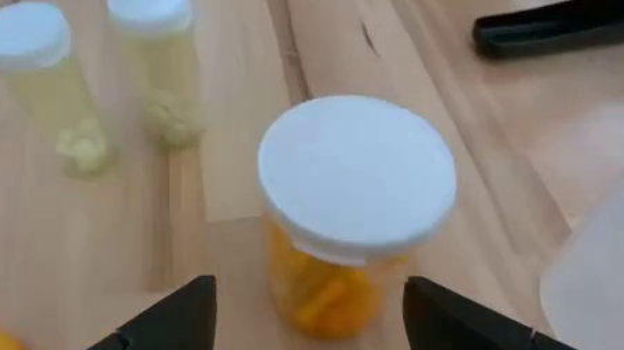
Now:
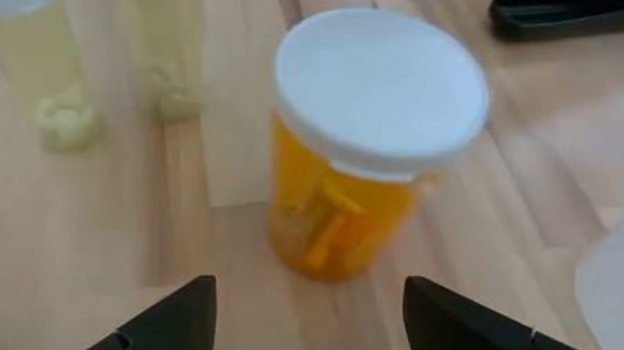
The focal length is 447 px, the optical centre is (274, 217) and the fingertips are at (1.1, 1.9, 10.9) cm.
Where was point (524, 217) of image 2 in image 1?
[495, 228]
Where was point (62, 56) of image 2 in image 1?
[77, 98]
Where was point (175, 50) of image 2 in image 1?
[175, 87]
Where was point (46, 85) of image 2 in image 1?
[64, 122]
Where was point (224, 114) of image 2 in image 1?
[222, 138]
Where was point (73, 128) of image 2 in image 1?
[90, 156]
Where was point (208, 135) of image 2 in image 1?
[206, 156]
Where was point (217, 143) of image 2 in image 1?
[215, 165]
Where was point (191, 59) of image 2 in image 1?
[190, 94]
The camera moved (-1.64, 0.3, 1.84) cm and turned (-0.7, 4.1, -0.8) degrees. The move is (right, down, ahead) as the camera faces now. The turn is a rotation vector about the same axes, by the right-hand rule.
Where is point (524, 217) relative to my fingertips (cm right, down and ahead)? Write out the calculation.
Same point in image 1: (495, 228)
Lens distortion: small
Corrected for the turn = (495, 228) rotated by (0.7, -4.1, 0.8) degrees = (456, 225)
Shift in x = 456 - 524 = -68 px
Pixels from centre = 456 - 274 = 182 px
Depth = (focal length * move right - pixels from centre * move ahead) / shift = (447 * (-1.64) - 182 * 1.84) / (-68) = (-733.08 - 334.88) / (-68) = -1067.96 / (-68) = 15.7 cm
Right of the camera = (x - centre x) * depth / focal length = (524 - 274) * 15.7 / 447 = 8.8 cm
Down from the camera = (y - centre y) * depth / focal length = (217 - 217) * 15.7 / 447 = 0.0 cm
From the fingertips = (right, down, depth) - fingertips = (8.8, 0.0, 15.7) - (1.1, 1.9, 10.9) = (7.7, -1.9, 4.8) cm
Would closing now pinch that exact spot? no
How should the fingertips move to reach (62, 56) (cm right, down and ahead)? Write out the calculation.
Same point in image 1: (77, 98)
Lens distortion: small
Corrected for the turn = (77, 98) rotated by (0.7, -4.1, 0.8) degrees = (39, 85)
Shift in y = 85 - 56 = 29 px
Pixels from centre = 85 - 217 = -132 px
Depth = (focal length * move down - pixels from centre * move ahead) / shift = (447 * 0.3 - (-132) * 1.84) / 29 = (134.1 - (-242.88)) / 29 = 376.98 / 29 = 13.0 cm
Right of the camera = (x - centre x) * depth / focal length = (62 - 274) * 13.0 / 447 = -6.2 cm
Down from the camera = (y - centre y) * depth / focal length = (56 - 217) * 13.0 / 447 = -4.7 cm
From the fingertips = (right, down, depth) - fingertips = (-6.2, -4.7, 13.0) - (1.1, 1.9, 10.9) = (-7.3, -6.6, 2.1) cm
Would closing now pinch that exact spot? no
